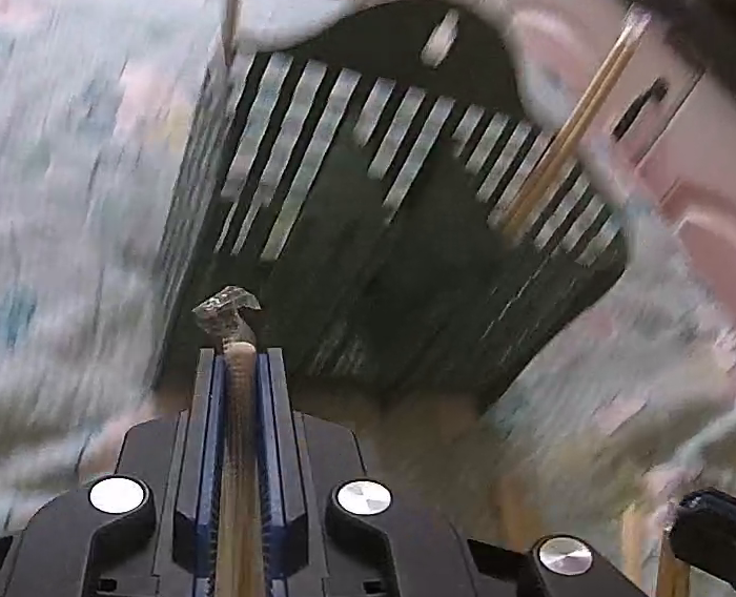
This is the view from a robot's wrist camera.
the green caddy @ (395, 222) depth value = 21.1 centimetres
distance camera to pixel (535, 527) = 29.3 centimetres
estimated depth of pixel (247, 206) = 19.2 centimetres
more distant: pixel (15, 39) or pixel (657, 8) = Pixel (657, 8)
pixel (657, 8) distance from the green caddy @ (395, 222) = 58.5 centimetres
